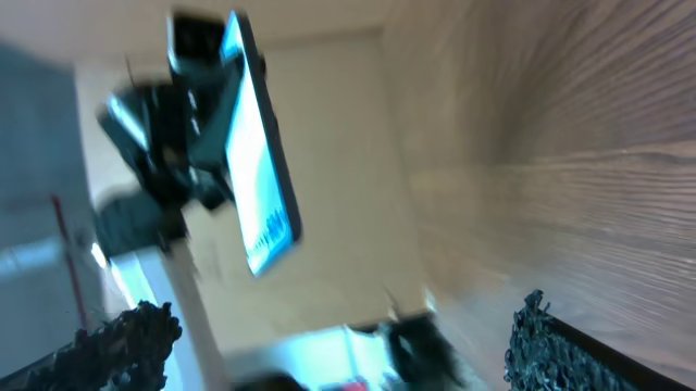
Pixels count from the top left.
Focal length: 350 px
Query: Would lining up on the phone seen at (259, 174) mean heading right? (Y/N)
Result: N
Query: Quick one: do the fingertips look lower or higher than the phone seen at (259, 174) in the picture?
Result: lower
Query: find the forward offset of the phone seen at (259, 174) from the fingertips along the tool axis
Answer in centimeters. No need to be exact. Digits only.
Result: 12
